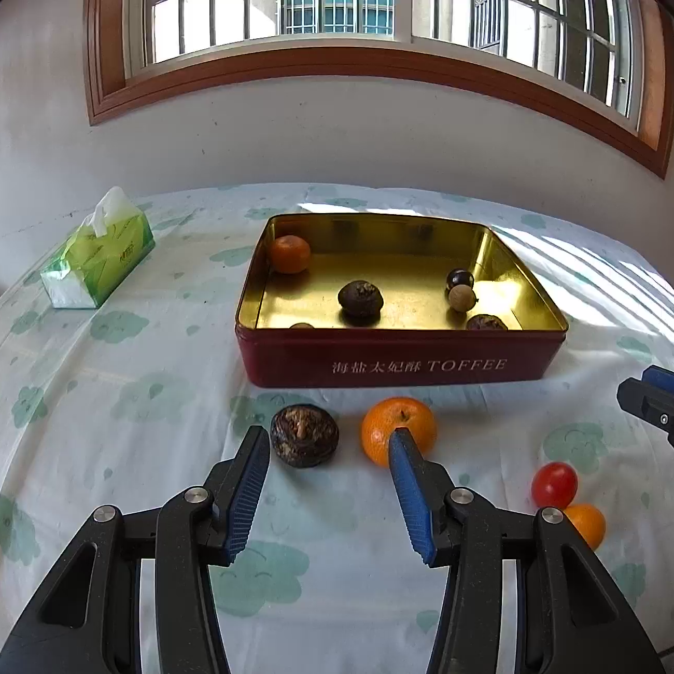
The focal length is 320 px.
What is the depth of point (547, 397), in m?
0.203
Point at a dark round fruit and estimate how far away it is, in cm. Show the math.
Position in the image: (304, 431)
Edge pixels: (304, 404), (304, 467)
Span in the image = 467 − 404 = 63 px
True span ≈ 3.4 cm
Distance = focal length × true span ÷ span in the image = 320 × 3.4 ÷ 63 = 17.3 cm
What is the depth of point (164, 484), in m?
0.159
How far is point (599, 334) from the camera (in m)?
0.255
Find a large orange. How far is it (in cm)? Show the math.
Position in the image: (393, 412)
Edge pixels: (361, 442), (433, 416)
Span in the image = √((433 − 361)² + (442 − 416)²) = 77 px
True span ≈ 4.1 cm
Distance = focal length × true span ÷ span in the image = 320 × 4.1 ÷ 77 = 17.0 cm
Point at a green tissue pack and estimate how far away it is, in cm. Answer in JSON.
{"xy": [113, 239], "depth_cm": 29.0}
